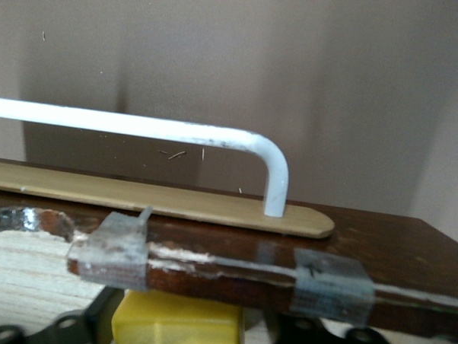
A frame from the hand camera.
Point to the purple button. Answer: I don't see a purple button.
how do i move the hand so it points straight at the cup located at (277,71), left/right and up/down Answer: I'd need a view that shows the cup, and this one doesn't.
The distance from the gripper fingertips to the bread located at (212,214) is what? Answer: I can't find the bread in this picture.
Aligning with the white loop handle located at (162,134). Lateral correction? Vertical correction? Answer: 1.0 cm to the left and 8.4 cm up
